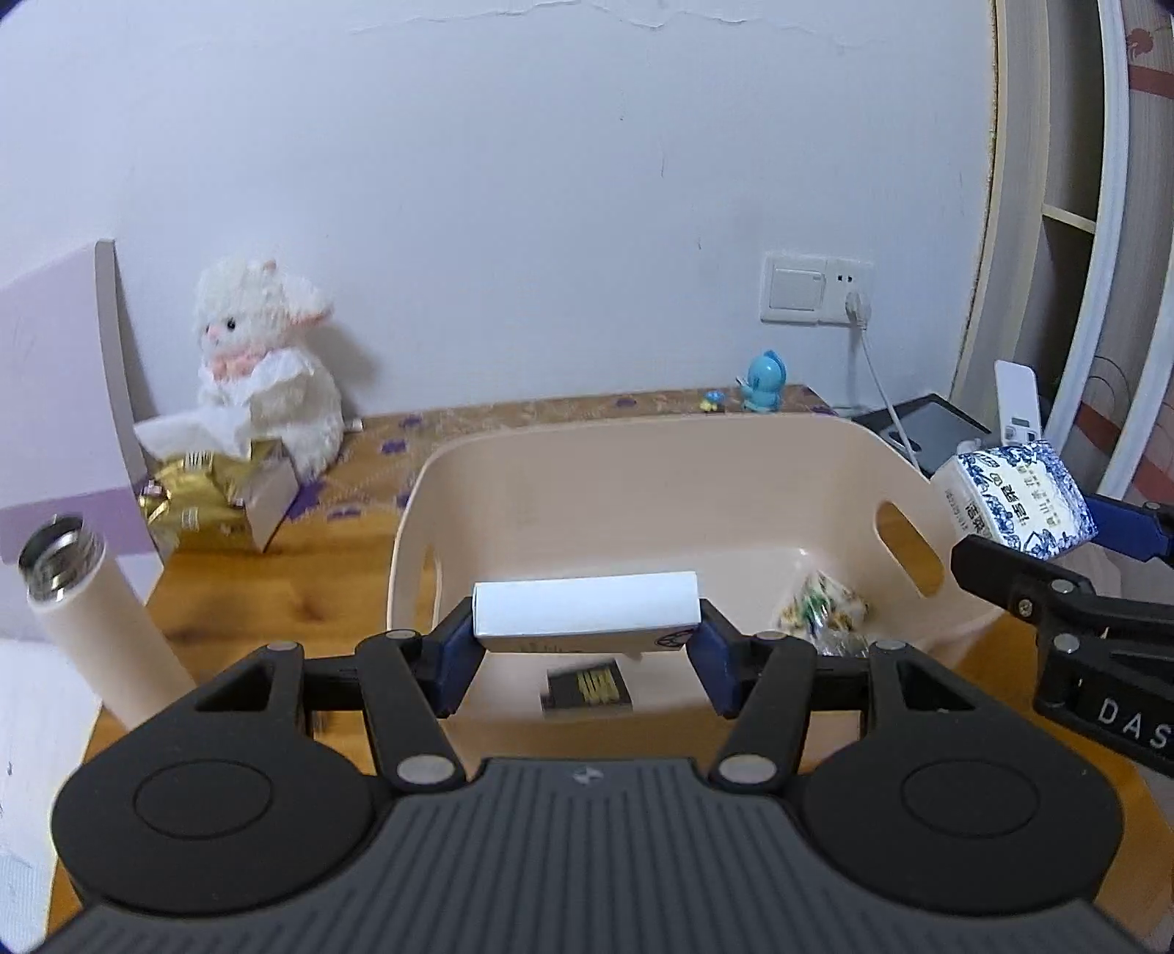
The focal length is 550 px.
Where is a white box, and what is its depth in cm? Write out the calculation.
Pixel: (585, 607)
Opposite edges: (472, 623), (702, 611)
Size in pixels = √((702 − 472)² + (623 − 611)²) = 230 px
Actual size ≈ 5.6 cm
Distance from the camera = focal length × actual size ÷ size in pixels = 550 × 5.6 ÷ 230 = 13.4 cm
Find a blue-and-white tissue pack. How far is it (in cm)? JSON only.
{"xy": [1015, 502], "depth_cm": 13.9}
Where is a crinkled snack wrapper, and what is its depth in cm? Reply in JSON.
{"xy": [822, 613], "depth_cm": 32.2}
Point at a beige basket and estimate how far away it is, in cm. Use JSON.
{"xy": [661, 469], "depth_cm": 35.9}
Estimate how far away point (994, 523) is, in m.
0.137
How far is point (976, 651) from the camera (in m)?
0.311
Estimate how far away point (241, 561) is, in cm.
40.0
